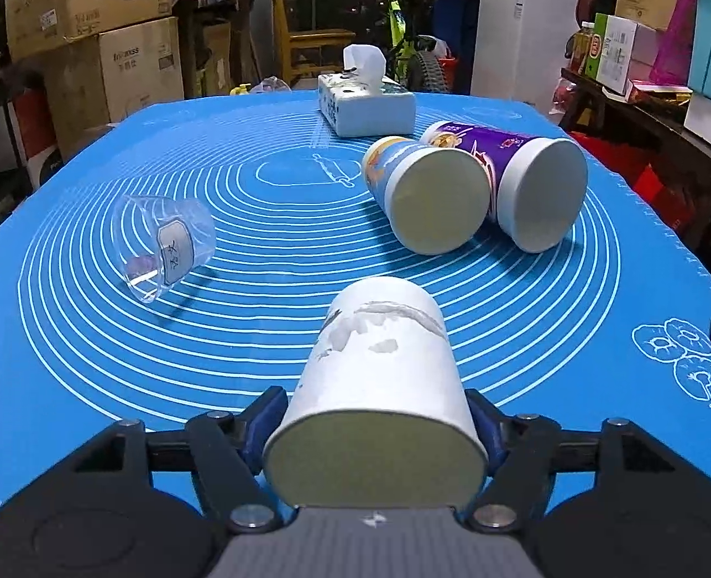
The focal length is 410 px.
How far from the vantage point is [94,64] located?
30.61 inches

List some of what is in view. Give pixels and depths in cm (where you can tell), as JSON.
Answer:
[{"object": "purple cup", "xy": [524, 185], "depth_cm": 23.0}, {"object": "blue-and-white cup", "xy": [425, 196], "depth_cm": 24.1}, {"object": "tissue box", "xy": [367, 104], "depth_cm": 41.7}, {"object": "white paper cup", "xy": [378, 373], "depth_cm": 10.7}, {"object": "blue mat", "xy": [276, 334], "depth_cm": 21.2}, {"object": "clear plastic cup", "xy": [165, 248]}]

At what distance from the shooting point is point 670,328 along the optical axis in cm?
21.0

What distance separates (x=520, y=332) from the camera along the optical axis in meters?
0.211

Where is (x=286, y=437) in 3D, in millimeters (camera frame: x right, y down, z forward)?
(-18, 37, 99)

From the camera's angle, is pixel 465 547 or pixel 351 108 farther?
pixel 351 108

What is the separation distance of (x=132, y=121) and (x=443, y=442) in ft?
2.254

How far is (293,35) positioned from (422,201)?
208.1 cm

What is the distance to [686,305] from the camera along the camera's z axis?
0.227 metres

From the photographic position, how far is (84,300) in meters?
0.231

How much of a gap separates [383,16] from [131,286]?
153.5 centimetres

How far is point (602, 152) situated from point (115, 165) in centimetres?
110.8

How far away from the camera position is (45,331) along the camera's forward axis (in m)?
0.208

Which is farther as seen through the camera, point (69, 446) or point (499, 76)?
point (499, 76)

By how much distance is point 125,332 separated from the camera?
0.210 metres

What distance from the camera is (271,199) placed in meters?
0.328

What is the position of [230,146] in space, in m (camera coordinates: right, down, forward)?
(-0.142, -0.160, 0.431)
